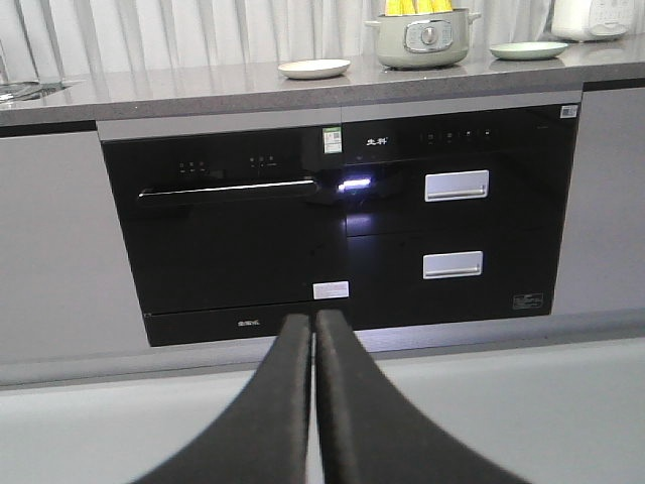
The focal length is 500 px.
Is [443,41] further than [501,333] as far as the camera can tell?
No

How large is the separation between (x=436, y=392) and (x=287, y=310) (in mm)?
462

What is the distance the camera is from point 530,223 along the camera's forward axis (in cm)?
134.9

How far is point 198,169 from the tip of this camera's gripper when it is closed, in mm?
1167

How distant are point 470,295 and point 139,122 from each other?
1.006 metres

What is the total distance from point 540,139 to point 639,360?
2.314ft

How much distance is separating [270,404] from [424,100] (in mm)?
1196

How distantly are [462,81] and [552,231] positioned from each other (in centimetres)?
50.4

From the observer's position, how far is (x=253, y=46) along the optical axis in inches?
67.99

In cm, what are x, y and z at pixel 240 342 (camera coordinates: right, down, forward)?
(-20.5, 35.5, 146.5)

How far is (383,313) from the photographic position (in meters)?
1.449

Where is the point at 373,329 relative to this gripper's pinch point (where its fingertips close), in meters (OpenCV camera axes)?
(0.186, 0.288, 1.350)

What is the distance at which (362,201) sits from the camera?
129.9 centimetres

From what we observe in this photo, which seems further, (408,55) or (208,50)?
(208,50)

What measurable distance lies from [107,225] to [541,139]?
1.119 m

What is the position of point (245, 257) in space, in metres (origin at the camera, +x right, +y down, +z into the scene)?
(-0.174, 0.098, 1.342)

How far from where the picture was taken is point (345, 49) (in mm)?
1752

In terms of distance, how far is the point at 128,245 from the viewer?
1.307 metres

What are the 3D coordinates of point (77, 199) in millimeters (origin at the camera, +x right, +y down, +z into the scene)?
(-580, -56, 1250)

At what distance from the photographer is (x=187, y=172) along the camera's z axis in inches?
48.93

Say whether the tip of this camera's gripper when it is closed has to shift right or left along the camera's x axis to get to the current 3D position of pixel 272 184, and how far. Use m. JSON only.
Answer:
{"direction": "left", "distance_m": 0.094}

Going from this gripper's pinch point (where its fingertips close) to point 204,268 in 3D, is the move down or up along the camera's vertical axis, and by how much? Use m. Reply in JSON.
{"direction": "down", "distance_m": 0.098}

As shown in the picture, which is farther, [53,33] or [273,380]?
[53,33]

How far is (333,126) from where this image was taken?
1216 mm

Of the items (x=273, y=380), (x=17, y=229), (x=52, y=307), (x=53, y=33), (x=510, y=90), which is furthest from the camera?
(x=53, y=33)

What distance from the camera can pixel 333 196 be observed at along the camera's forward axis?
1288 mm

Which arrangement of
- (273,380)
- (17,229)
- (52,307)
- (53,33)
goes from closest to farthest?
(273,380)
(17,229)
(52,307)
(53,33)
